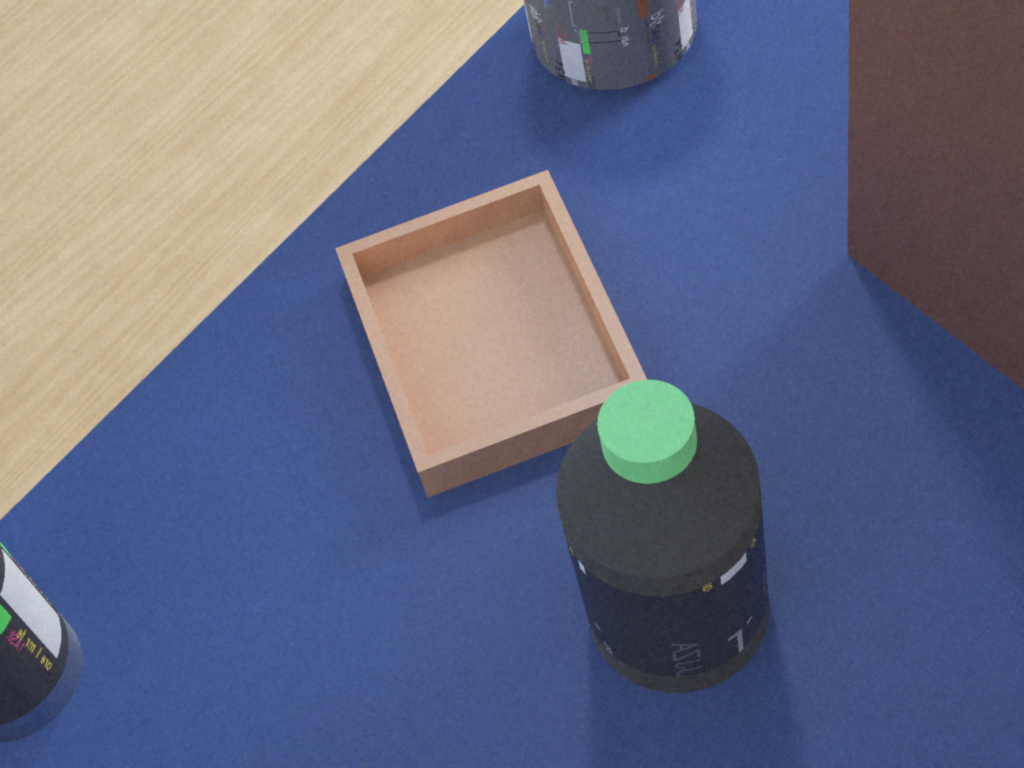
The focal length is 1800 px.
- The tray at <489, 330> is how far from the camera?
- 746 mm
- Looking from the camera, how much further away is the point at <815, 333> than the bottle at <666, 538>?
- 157 mm
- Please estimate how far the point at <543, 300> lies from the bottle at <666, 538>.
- 204 mm
